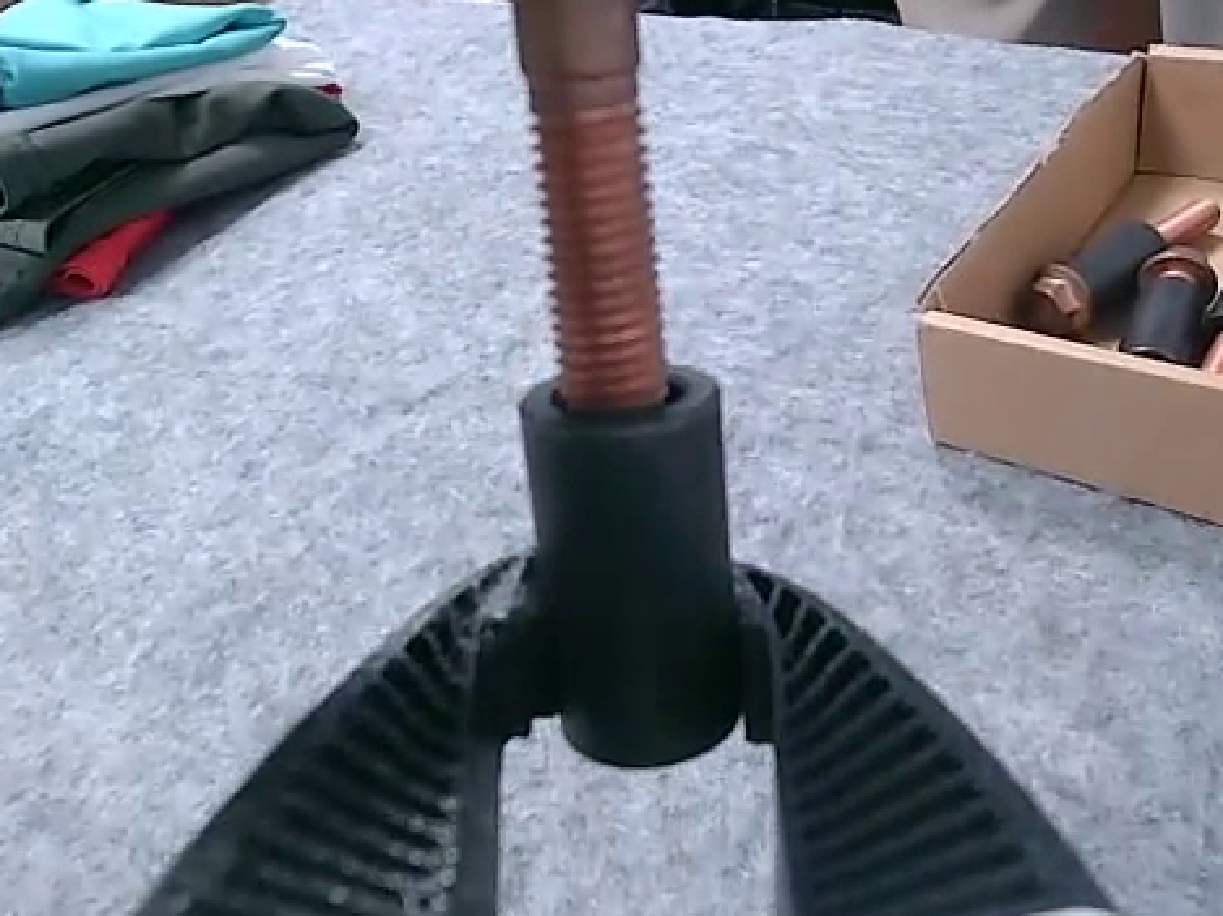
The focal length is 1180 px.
the black sleeve at 629,564 camera depth (millimeters)	115
grip width for the black sleeve at 629,564 (millimeters)	20
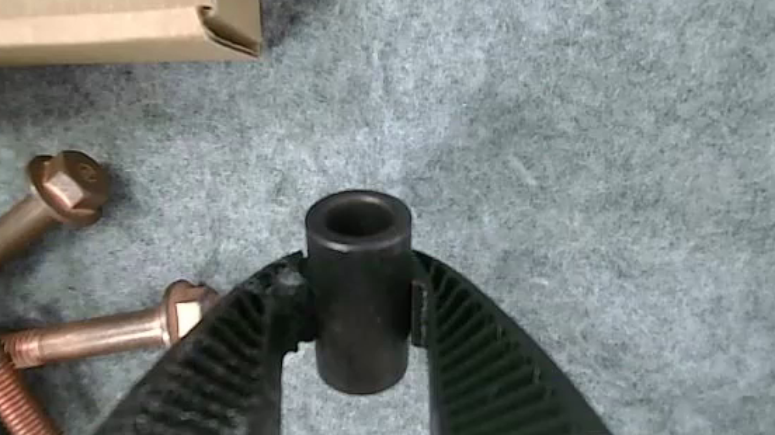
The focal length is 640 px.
the black sleeve at 361,243 camera depth (millimeters)	110
